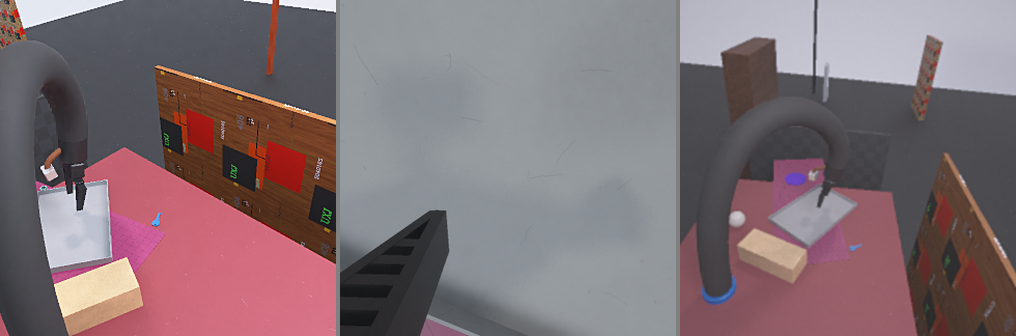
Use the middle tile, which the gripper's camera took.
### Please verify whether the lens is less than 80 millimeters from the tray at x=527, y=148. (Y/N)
N

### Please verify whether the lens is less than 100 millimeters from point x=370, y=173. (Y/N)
N

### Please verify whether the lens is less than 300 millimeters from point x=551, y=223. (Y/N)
Y

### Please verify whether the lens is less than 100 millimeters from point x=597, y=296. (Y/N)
N

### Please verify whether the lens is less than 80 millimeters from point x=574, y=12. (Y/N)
N

